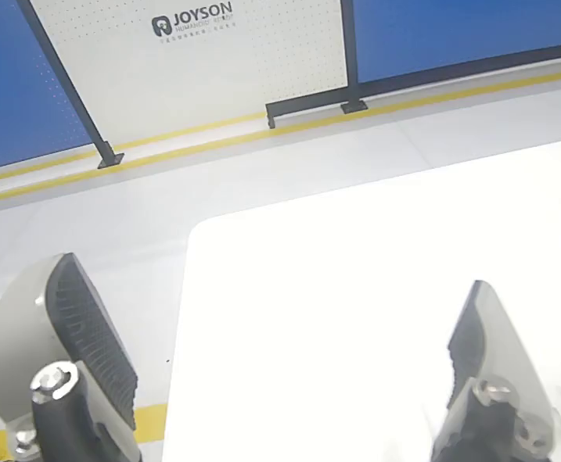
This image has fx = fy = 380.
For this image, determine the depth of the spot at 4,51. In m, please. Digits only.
1.86
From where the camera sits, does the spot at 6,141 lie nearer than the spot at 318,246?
No.
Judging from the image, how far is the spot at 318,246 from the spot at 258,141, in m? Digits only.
1.78
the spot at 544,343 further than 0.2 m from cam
Yes.
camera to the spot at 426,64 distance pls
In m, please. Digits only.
2.06
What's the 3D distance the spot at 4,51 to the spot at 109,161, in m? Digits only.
0.70
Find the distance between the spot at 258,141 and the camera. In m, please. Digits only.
2.13
